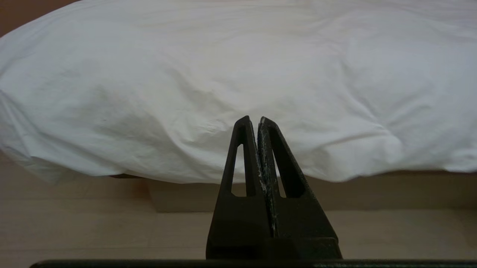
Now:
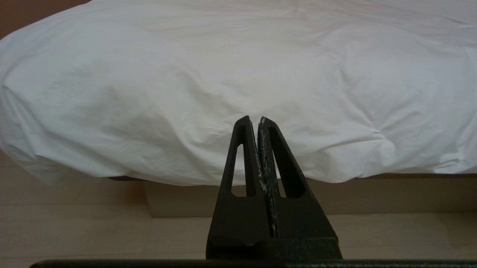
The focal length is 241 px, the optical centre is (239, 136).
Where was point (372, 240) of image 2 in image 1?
[381, 237]
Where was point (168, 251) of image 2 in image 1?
[171, 246]
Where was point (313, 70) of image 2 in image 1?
[311, 63]
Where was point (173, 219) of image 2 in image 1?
[177, 214]
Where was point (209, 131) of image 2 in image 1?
[201, 130]
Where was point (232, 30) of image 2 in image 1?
[227, 22]
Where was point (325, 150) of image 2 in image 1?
[324, 148]
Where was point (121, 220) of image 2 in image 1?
[127, 214]
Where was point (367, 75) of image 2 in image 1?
[370, 66]
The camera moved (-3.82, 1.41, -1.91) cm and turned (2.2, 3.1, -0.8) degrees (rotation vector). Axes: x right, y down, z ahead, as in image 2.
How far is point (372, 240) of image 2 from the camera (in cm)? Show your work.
Match in image 1: (381, 237)
Lens distortion: small
With the camera's turn undone = (381, 237) rotated by (-2.2, -3.1, 0.8) degrees = (365, 247)
Parallax in x = 365 - 372 = -7 px, too small to triangulate
Depth ≈ 85.9 cm
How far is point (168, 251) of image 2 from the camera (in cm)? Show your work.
Match in image 1: (171, 246)
Lens distortion: small
With the camera's turn undone = (171, 246) rotated by (-2.2, -3.1, 0.8) degrees = (154, 258)
Parallax in x = 154 - 168 = -14 px
Pixels from centre = 154 - 239 = -85 px
Depth = (focal length × move right - pixels from centre × move ahead) / parallax = (241 × (-3.82) - (-85) × (-1.91)) / (-14) = (-920.62 - 162.35) / (-14) = -1082.97 / (-14) = 77.4 cm
